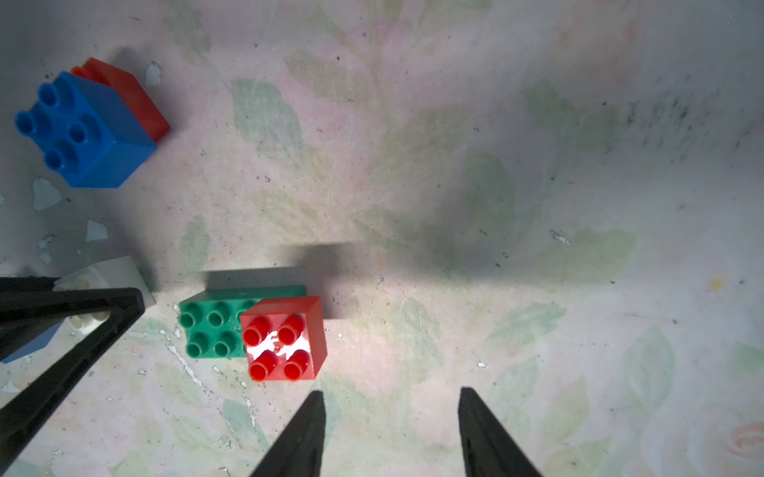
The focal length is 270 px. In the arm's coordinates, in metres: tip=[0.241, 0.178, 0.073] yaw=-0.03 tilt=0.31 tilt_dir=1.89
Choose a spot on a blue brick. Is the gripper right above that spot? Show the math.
Blue brick: pixel (94, 143)
Where the gripper would land: (398, 320)
Error right in the image ≈ -0.125 m
Error up in the image ≈ 0.085 m
Image right, in the arm's axes = (cos(yaw), sin(yaw)) = (cos(-0.03), sin(-0.03)) = (1.000, -0.030)
Image up, in the arm's axes = (-sin(yaw), cos(yaw)) = (0.030, 1.000)
Move = error right × image right + error up × image up = -0.125 × (1.000, -0.030) + 0.085 × (0.030, 1.000) = (-0.122, 0.089) m
Target = tip + move = (0.241, 0.178) + (-0.122, 0.089) = (0.119, 0.267) m
Length of the move = √((-0.122)² + 0.089²) = 0.151 m
Lined up (within 0.02 m)? 0.151 ≥ 0.02, so no
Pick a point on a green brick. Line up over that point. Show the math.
Green brick: pixel (211, 312)
Where the gripper would land: (398, 320)
Error right in the image ≈ -0.096 m
Error up in the image ≈ 0.010 m
Image right, in the arm's axes = (cos(yaw), sin(yaw)) = (cos(-0.03), sin(-0.03)) = (1.000, -0.030)
Image up, in the arm's axes = (-sin(yaw), cos(yaw)) = (0.030, 1.000)
Move = error right × image right + error up × image up = -0.096 × (1.000, -0.030) + 0.010 × (0.030, 1.000) = (-0.096, 0.013) m
Target = tip + move = (0.241, 0.178) + (-0.096, 0.013) = (0.145, 0.191) m
Length of the move = √((-0.096)² + 0.013²) = 0.097 m
Lined up before moving (within 0.02 m)? 0.097 ≥ 0.02, so no
